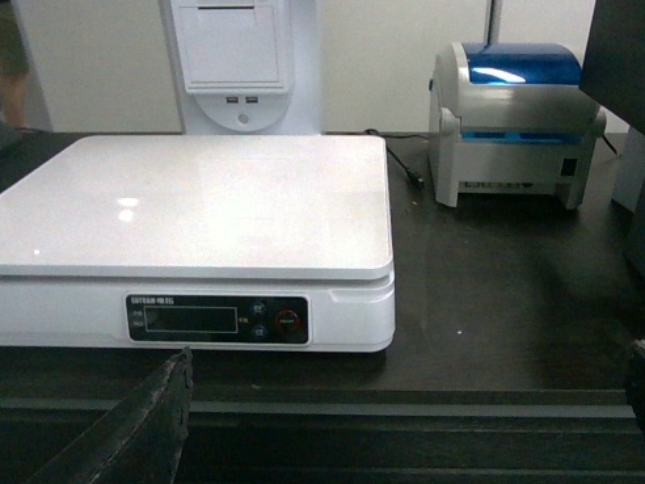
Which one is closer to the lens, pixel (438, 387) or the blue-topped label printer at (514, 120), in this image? Of the blue-topped label printer at (514, 120) and pixel (438, 387), the one nearer the lens is pixel (438, 387).
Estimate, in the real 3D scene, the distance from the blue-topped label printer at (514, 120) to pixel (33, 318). The estimated distance from pixel (33, 318) to the blue-topped label printer at (514, 120) is 49.6cm.
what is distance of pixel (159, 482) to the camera The distance between the lens and pixel (159, 482) is 8.8cm.
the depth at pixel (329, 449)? The z-distance from the camera to pixel (329, 449) is 41.2cm.
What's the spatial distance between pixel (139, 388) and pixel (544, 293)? Between pixel (139, 388) and pixel (544, 293), the distance is 45.9cm.
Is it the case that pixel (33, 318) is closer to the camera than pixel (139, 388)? No
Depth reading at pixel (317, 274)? From the viewpoint of this photo, pixel (317, 274) is 37.1cm away.
